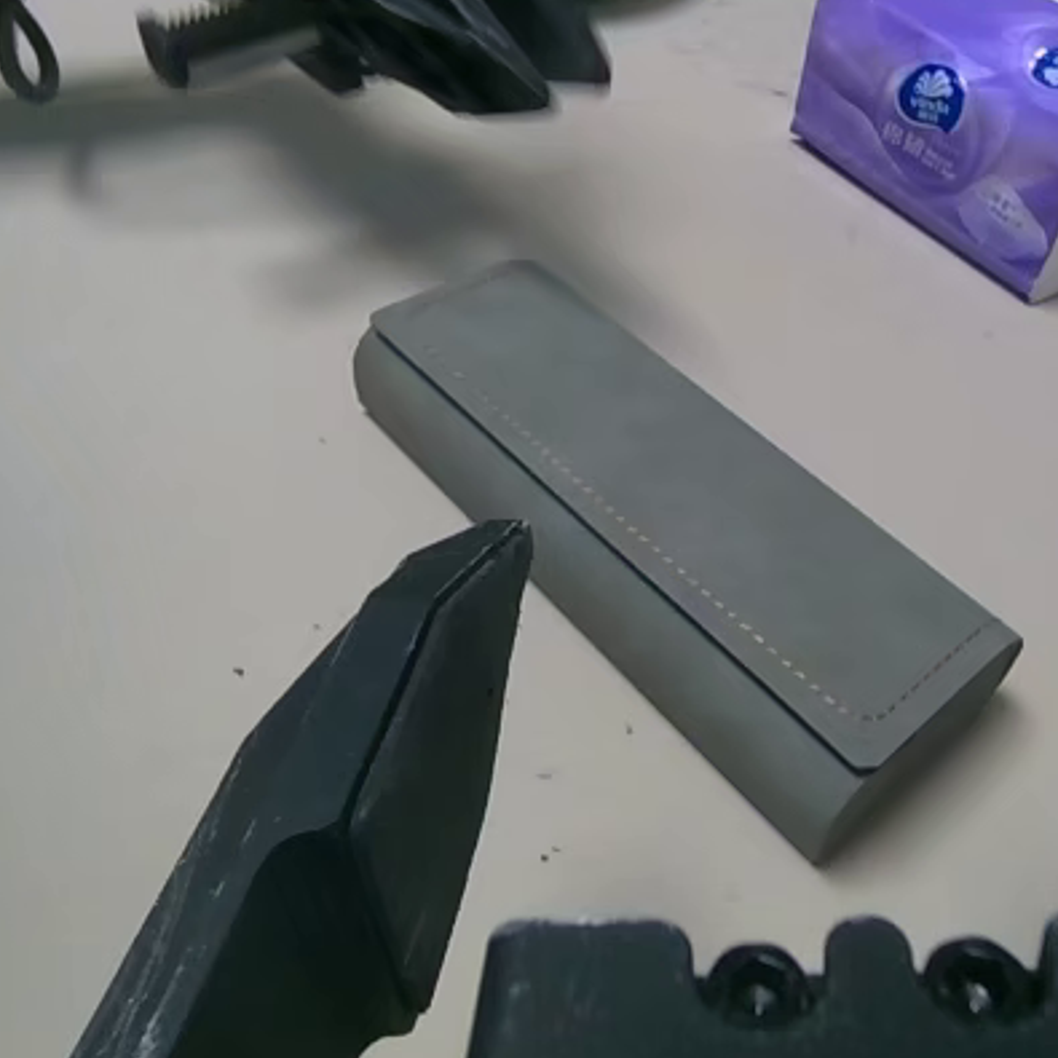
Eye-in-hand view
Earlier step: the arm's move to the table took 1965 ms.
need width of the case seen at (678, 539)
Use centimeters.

5.6 cm

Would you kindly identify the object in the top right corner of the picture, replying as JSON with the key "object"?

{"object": "purple tissue pack"}

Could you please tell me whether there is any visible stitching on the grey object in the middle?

Yes, a line of stitching runs along the edges of its flap.

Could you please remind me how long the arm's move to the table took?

The arm's move to the table took 1965 ms.

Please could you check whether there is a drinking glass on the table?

No, there isn't.

